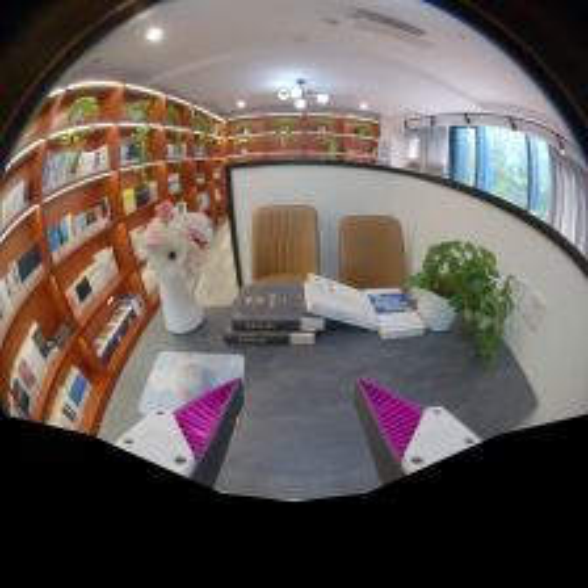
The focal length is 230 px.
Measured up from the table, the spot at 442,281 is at 15.2cm.
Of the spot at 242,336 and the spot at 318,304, the spot at 242,336 is lower.
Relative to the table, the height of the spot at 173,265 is 22.8cm.
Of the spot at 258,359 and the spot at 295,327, the spot at 258,359 is lower.
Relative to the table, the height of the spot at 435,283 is 14.4cm.
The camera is 43.3cm above the table.
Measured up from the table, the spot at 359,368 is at 0.0cm.
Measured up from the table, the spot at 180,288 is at 13.7cm.
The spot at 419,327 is 2.9cm above the table.
